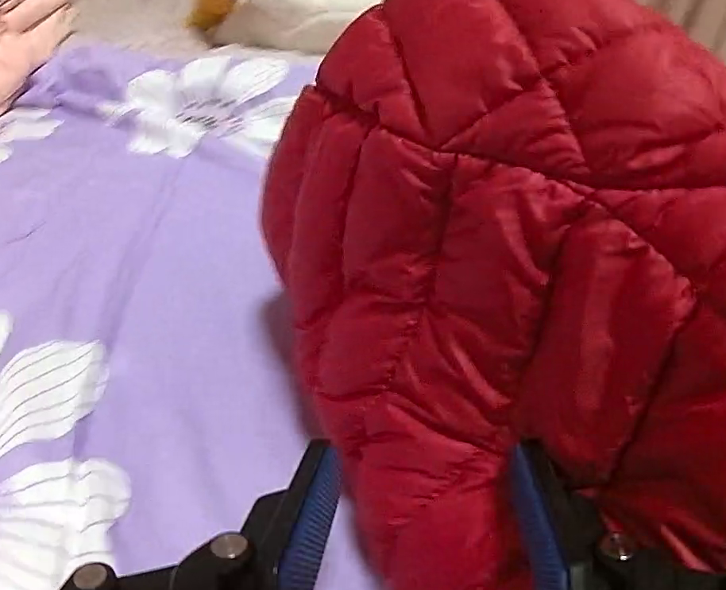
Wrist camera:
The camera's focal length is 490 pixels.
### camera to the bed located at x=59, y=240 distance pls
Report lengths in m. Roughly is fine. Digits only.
0.29

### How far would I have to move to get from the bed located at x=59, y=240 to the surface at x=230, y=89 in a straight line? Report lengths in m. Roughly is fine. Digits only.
0.30

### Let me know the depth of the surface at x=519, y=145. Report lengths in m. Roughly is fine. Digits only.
0.11

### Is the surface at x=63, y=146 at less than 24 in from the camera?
Yes.

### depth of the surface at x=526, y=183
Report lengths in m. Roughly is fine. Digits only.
0.11

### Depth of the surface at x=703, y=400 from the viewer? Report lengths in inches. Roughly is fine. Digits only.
3

